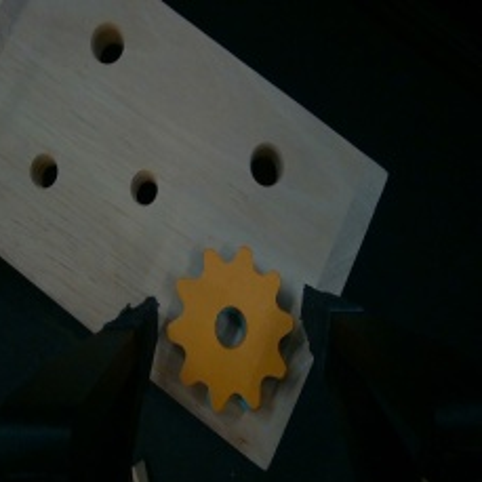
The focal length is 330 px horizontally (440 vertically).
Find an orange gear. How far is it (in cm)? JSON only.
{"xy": [232, 287], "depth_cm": 14.0}
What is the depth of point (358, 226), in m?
0.158
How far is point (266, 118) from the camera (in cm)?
15.8
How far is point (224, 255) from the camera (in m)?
0.153
